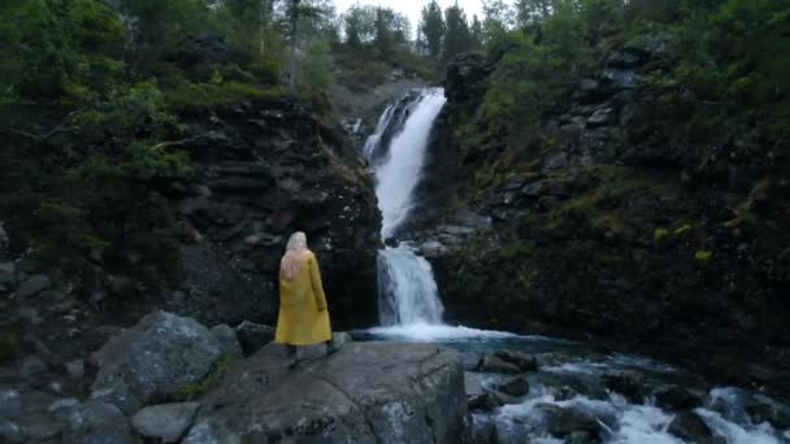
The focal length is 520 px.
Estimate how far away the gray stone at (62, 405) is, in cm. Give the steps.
Opposite edges: (48, 407), (79, 401)
Actual size ~ 37.4 cm
Apparent size = sqrt((79 - 48)**2 + (407 - 401)**2) = 32 px
Distance from the camera = focal length * actual size / apparent size = 520 * 37.4 / 32 = 607.8 cm
